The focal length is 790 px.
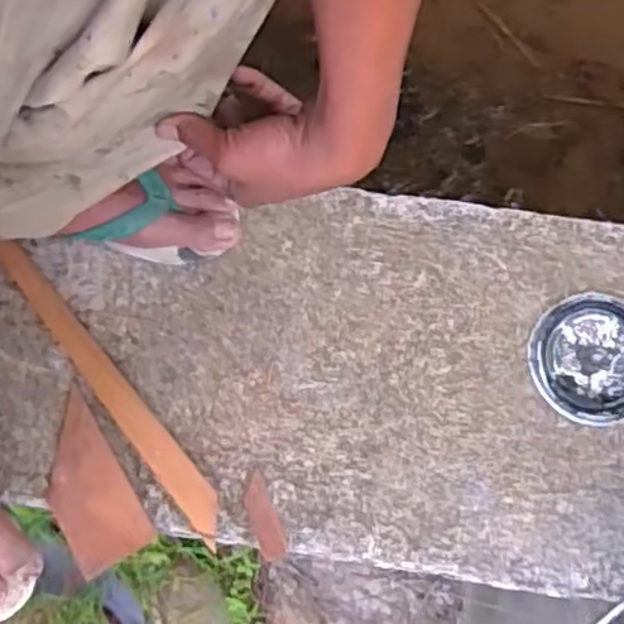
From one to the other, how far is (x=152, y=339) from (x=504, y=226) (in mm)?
305

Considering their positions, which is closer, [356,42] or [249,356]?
[356,42]

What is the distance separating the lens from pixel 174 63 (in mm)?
361

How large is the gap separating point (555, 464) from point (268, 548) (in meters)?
0.233

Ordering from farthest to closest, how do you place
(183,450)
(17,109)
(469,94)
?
(469,94) > (183,450) > (17,109)

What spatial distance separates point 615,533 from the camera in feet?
2.020

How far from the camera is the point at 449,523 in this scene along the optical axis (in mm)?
614

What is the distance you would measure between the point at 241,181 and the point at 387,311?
207mm

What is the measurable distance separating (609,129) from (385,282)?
973 mm

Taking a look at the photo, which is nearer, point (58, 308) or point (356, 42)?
point (356, 42)

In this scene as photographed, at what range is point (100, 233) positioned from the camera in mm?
605

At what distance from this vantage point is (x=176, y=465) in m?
0.616

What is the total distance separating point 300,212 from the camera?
653 mm

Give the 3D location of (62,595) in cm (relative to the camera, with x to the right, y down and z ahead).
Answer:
(-35.0, 39.8, 112.2)

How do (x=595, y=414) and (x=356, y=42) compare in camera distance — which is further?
(x=595, y=414)

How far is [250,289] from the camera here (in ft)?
2.116

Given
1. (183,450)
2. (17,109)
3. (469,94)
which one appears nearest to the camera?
(17,109)

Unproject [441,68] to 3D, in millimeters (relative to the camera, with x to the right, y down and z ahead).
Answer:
(245, -461, 1469)

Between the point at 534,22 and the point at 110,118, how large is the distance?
1.253m

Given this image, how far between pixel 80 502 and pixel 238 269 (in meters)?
0.218

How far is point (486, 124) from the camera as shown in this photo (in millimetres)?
1420

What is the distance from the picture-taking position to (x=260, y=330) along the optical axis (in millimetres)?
640

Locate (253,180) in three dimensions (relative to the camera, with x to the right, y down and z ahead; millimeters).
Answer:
(-36, -80, 474)
